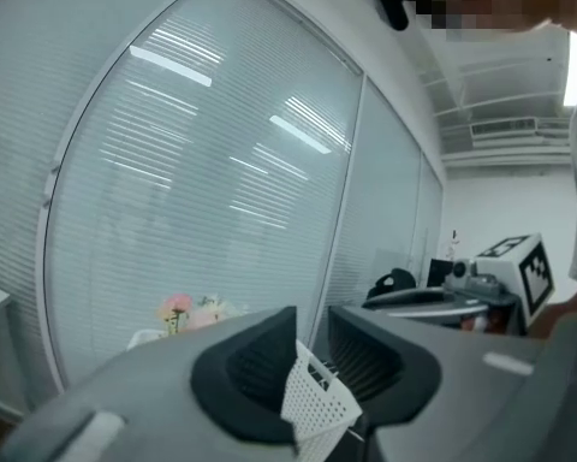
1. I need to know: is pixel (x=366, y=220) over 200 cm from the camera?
no
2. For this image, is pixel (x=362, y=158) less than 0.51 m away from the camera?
no
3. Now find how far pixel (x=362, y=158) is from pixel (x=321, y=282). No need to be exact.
77 cm
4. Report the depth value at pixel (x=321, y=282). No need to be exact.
92 cm
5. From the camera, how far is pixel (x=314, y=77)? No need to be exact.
77 cm
